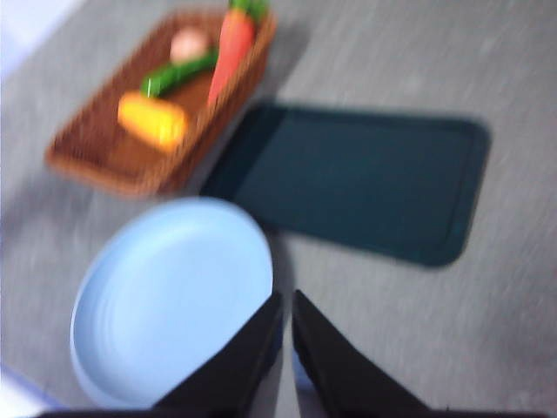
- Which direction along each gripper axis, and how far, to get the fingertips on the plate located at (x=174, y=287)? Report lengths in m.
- 0.110 metres left, 0.142 metres down and 0.228 metres forward.
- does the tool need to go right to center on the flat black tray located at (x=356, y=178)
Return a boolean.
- True
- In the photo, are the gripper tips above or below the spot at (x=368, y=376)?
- Above.
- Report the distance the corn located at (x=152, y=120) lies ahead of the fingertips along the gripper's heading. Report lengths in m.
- 0.362 metres.
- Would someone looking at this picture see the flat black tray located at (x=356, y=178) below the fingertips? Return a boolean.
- False.
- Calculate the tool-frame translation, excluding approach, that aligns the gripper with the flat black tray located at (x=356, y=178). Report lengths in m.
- 0.068 metres right and 0.039 metres down.
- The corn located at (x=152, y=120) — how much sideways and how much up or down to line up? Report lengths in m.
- 0.155 metres left and 0.001 metres up.
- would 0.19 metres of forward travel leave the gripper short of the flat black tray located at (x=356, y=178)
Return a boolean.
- True
